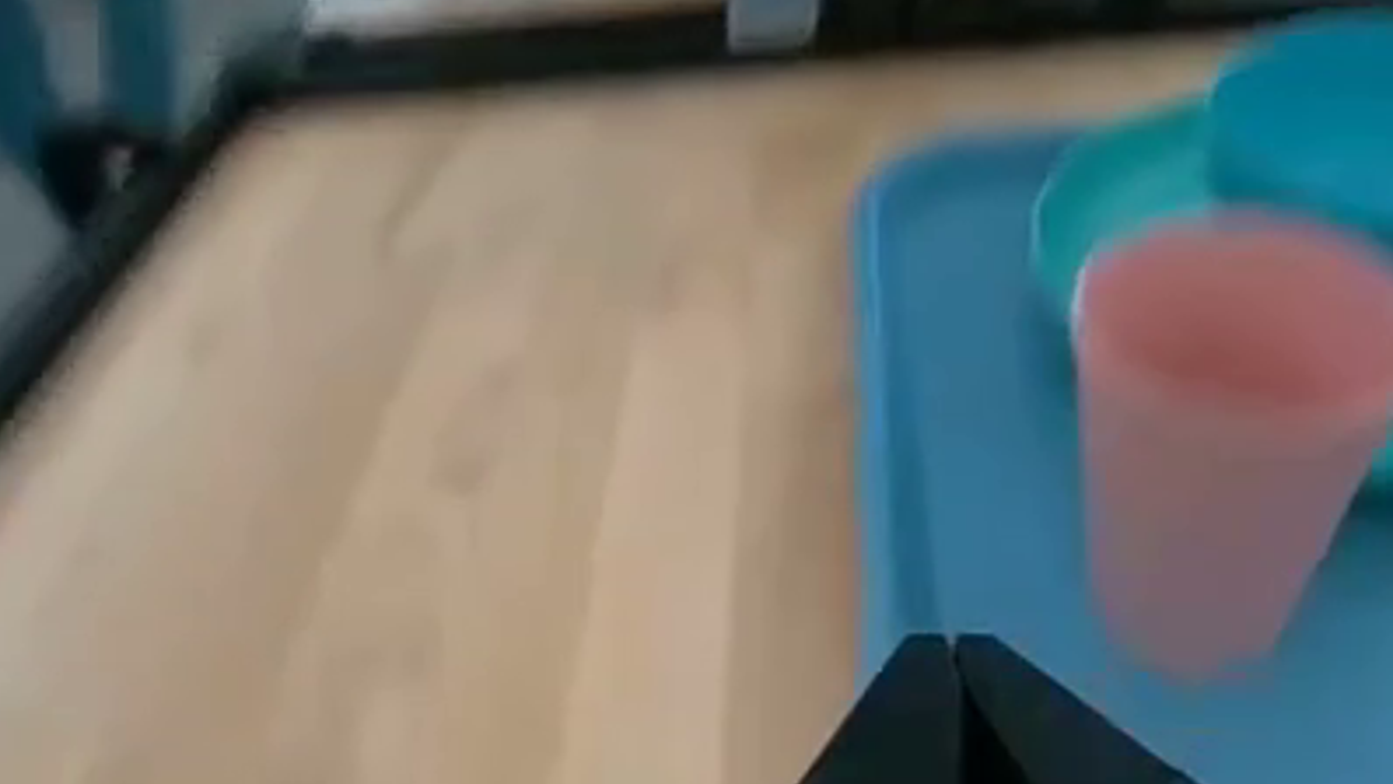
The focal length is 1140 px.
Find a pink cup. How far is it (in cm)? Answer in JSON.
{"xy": [1251, 320], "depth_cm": 29.5}
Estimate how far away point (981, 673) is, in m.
0.096
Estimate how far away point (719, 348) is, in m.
0.468
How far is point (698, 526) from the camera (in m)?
0.394
